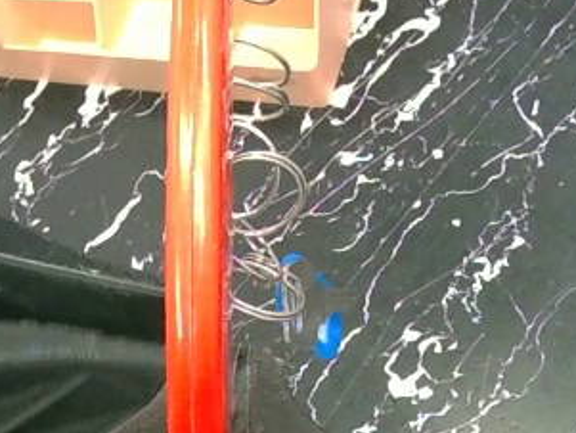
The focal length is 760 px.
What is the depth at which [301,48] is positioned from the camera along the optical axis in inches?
21.04

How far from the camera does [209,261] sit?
3.24 inches

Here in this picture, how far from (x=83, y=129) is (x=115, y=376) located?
0.39m

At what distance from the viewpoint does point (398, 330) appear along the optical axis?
0.43 metres

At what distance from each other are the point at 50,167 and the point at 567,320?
14.53 inches

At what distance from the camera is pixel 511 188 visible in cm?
45.1

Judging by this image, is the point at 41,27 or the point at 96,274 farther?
the point at 41,27

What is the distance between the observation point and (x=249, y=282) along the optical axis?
466mm

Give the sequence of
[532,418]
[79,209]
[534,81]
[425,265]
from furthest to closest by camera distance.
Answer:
[79,209]
[534,81]
[425,265]
[532,418]

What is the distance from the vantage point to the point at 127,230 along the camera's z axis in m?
0.51

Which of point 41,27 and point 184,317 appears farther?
point 41,27

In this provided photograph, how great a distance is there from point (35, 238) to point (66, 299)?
20mm

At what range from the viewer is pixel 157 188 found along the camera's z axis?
0.52 metres

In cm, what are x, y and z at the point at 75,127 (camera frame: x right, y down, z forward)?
(-15.9, -6.6, 56.4)

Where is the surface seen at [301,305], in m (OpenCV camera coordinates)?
(0.008, 0.053, 0.445)

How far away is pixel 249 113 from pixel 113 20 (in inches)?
4.76

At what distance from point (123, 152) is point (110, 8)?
0.10m

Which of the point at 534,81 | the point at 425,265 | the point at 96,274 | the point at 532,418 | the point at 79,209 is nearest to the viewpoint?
the point at 96,274

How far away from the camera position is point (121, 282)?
0.701ft

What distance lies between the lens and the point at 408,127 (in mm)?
488

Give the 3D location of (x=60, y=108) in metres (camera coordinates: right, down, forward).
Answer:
(-0.174, -0.082, 0.577)

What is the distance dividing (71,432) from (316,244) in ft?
0.89

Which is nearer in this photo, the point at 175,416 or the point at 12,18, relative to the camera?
the point at 175,416
